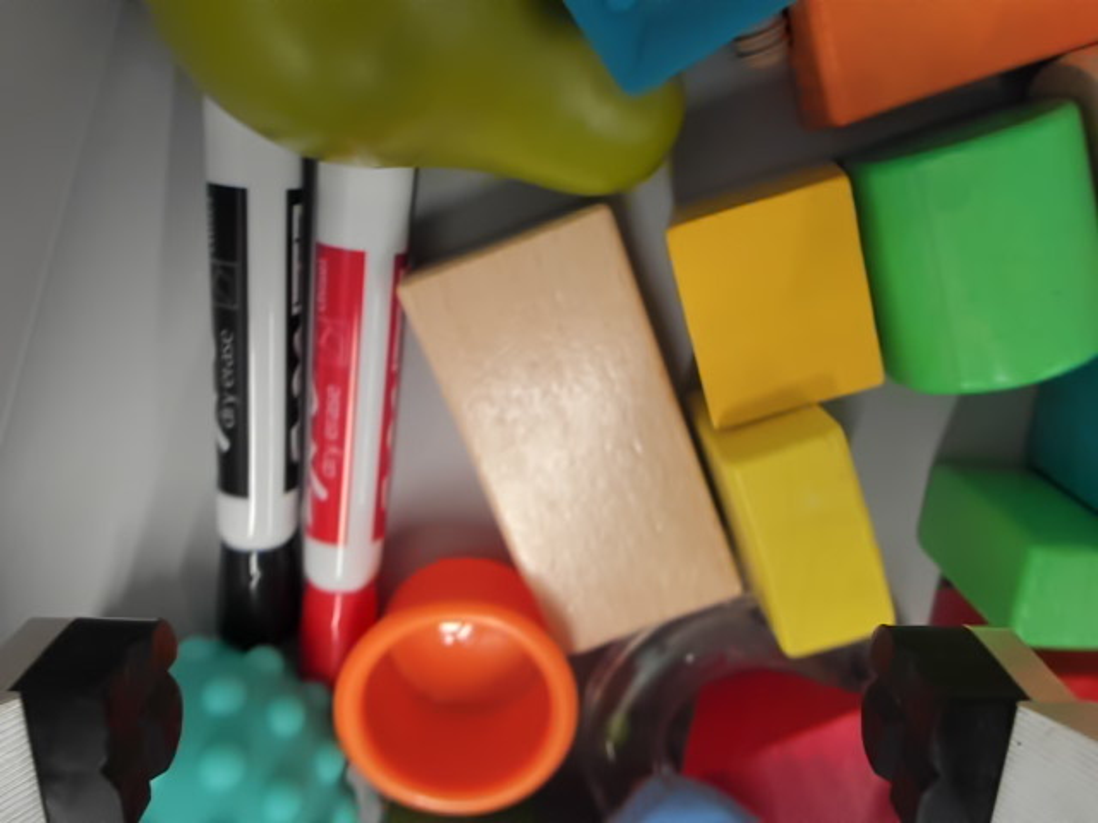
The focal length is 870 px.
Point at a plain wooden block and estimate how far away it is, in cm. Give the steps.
Location: (532, 326)
Edges: (502, 244), (643, 627)
Size in pixels = sqrt((643 - 502)**2 + (627 - 244)**2) = 408 px
Real size ~ 8.8 cm
Depth = focal length * real size / size in pixels = 870 * 8.8 / 408 = 18.8 cm
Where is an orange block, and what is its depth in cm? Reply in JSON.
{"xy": [867, 55], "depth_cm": 16.0}
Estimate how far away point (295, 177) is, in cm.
17.1
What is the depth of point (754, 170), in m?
0.185
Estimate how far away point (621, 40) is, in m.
0.123
